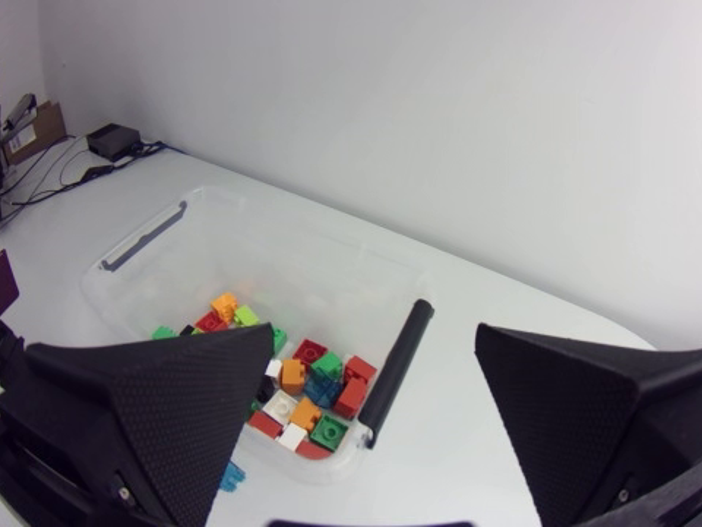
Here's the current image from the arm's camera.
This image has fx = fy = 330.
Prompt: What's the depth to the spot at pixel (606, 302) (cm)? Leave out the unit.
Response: 46.2

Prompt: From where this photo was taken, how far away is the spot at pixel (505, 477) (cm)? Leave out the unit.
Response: 28.6

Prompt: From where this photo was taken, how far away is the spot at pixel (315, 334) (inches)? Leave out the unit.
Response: 15.1

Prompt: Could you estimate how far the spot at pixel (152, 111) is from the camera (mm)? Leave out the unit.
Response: 791

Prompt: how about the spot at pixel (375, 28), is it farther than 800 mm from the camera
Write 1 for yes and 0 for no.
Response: 0

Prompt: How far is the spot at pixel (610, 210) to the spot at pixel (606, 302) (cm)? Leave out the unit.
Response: 18.7

